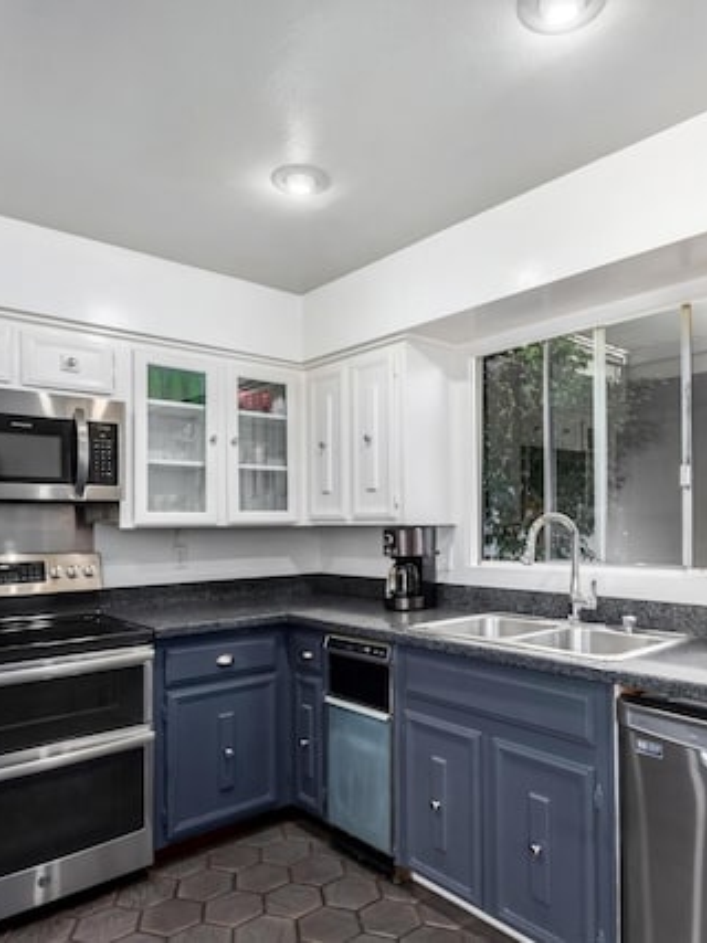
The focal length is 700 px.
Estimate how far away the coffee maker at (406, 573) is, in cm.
309.0
